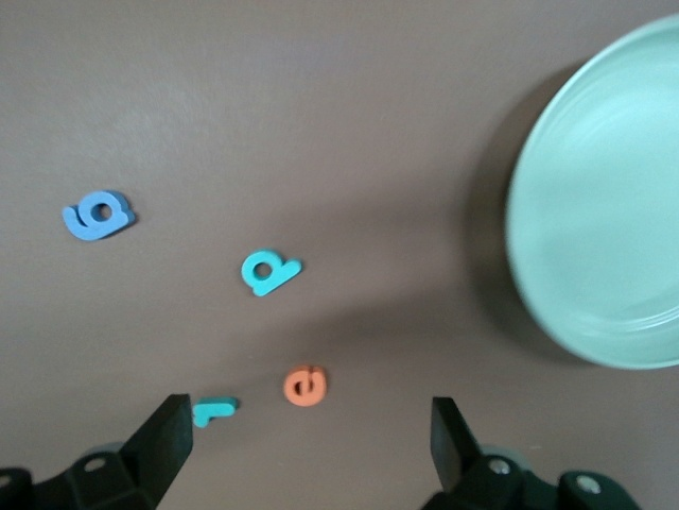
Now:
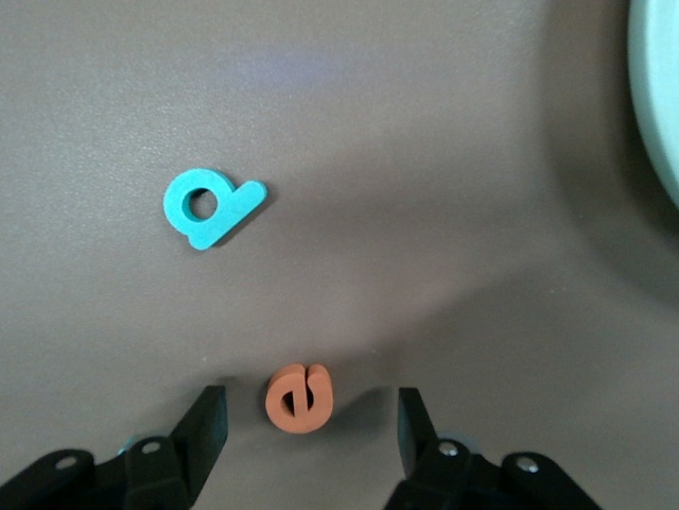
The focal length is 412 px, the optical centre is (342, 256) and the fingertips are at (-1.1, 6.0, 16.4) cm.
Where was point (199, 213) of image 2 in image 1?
[261, 276]
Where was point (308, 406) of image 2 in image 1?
[310, 390]
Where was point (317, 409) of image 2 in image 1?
[316, 392]
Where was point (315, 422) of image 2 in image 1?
[314, 399]
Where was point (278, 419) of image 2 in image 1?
[291, 397]
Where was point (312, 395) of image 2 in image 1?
[313, 384]
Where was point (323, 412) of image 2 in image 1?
[319, 394]
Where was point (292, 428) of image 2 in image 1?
[300, 403]
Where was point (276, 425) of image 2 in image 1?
[290, 401]
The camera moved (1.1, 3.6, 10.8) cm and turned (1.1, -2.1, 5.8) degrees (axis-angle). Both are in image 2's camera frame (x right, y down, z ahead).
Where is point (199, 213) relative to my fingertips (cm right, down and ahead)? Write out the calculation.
In image 1: (261, 276)
Lens distortion: small
Corrected for the turn = (261, 276) rotated by (-1.1, 2.1, -5.8) degrees = (279, 291)
Shift in x = 279 - 199 = 80 px
Pixels from centre = 279 - 342 = -63 px
Depth = (focal length · move right - pixels from centre · move ahead) / shift = (412 · 1.1 - (-63) · 10.8) / 80 = (453.2 - (-680.4)) / 80 = 1133.6 / 80 = 14.2 cm
Right of the camera = (x - centre x) · depth / focal length = (199 - 342) · 14.2 / 412 = -4.9 cm
Down from the camera = (y - centre y) · depth / focal length = (213 - 256) · 14.2 / 412 = -1.5 cm
Offset = (right, down, depth) - fingertips = (-4.9, -1.5, 14.2) - (-1.1, 6.0, 16.4) = (-3.8, -7.5, -2.2) cm
Between the fingers? no
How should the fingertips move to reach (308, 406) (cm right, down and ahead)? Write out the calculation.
In image 1: (310, 390)
Lens distortion: small
Corrected for the turn = (310, 390) rotated by (-1.1, 2.1, -5.8) degrees = (339, 400)
Shift in x = 339 - 308 = 31 px
Pixels from centre = 339 - 342 = -3 px
Depth = (focal length · move right - pixels from centre · move ahead) / shift = (412 · 1.1 - (-3) · 10.8) / 31 = (453.2 - (-32.4)) / 31 = 485.6 / 31 = 15.7 cm
Right of the camera = (x - centre x) · depth / focal length = (308 - 342) · 15.7 / 412 = -1.3 cm
Down from the camera = (y - centre y) · depth / focal length = (406 - 256) · 15.7 / 412 = 5.7 cm
Offset = (right, down, depth) - fingertips = (-1.3, 5.7, 15.7) - (-1.1, 6.0, 16.4) = (-0.2, -0.3, -0.7) cm
Between the fingers? yes
